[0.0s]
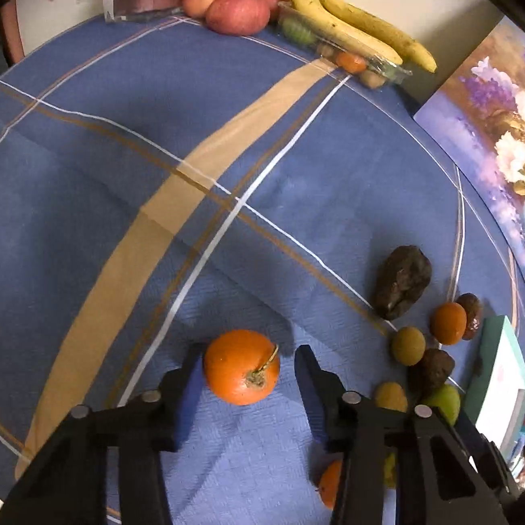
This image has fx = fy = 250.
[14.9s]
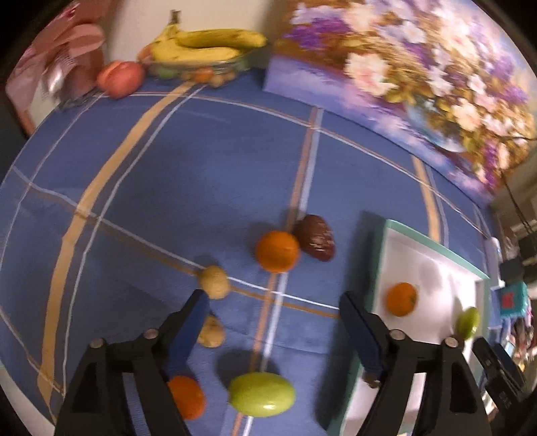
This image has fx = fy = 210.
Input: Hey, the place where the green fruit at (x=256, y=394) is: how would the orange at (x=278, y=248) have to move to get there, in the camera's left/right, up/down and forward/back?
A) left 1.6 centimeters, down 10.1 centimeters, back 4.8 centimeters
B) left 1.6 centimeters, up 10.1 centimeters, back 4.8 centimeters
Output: A
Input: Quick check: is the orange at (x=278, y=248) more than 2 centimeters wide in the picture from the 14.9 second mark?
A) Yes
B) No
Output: A
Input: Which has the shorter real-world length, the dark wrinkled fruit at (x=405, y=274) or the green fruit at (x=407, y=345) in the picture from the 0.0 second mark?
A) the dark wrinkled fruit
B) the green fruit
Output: B
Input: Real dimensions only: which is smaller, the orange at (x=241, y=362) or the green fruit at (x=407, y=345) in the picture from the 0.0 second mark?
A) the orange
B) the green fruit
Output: B
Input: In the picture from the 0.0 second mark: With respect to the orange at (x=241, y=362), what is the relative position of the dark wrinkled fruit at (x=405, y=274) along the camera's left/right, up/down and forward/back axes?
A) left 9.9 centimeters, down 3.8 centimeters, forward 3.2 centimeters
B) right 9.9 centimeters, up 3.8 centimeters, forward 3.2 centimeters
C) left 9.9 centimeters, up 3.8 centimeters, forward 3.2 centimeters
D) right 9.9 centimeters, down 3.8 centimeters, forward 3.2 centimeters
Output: B
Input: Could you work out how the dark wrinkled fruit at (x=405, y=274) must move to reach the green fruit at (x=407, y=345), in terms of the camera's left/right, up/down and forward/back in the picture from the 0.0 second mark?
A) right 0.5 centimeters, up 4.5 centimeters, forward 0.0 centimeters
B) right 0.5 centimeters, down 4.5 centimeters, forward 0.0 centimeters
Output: B
